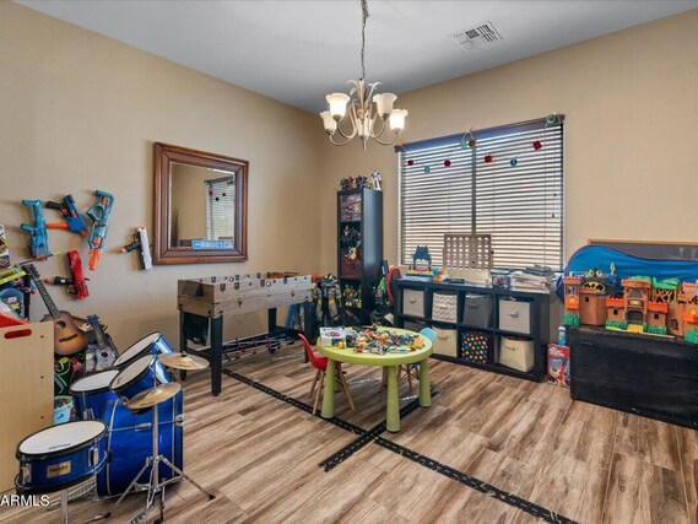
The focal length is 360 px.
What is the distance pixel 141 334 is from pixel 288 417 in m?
1.93

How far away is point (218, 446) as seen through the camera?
234cm

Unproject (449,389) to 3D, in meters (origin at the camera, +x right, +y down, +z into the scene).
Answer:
(0.89, 1.13, 3.21)

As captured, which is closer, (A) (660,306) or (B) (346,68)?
(A) (660,306)

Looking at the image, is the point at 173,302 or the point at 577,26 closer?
the point at 577,26

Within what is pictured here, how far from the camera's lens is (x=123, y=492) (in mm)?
1860

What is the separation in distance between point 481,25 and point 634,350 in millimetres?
2921

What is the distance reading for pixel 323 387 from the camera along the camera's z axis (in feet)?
9.99

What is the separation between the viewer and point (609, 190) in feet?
10.8

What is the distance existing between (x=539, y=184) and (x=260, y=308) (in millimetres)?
3047

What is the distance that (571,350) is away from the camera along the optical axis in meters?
3.00

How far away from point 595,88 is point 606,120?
32 cm

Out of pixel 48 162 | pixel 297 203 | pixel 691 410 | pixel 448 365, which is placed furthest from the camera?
pixel 297 203

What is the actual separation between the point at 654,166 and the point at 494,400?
94.5 inches

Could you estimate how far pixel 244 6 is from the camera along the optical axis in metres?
2.91

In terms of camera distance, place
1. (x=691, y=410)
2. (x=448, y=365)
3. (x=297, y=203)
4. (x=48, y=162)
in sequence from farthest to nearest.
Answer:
(x=297, y=203) > (x=448, y=365) > (x=48, y=162) > (x=691, y=410)

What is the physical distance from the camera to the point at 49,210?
308 centimetres

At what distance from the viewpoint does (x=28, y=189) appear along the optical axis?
2968mm

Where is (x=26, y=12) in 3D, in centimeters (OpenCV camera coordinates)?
(-256, -198, 293)

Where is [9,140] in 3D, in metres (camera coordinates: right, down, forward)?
(-2.64, -0.94, 2.86)

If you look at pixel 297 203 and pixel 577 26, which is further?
pixel 297 203

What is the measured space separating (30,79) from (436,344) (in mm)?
4402

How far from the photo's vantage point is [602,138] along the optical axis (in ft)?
10.8
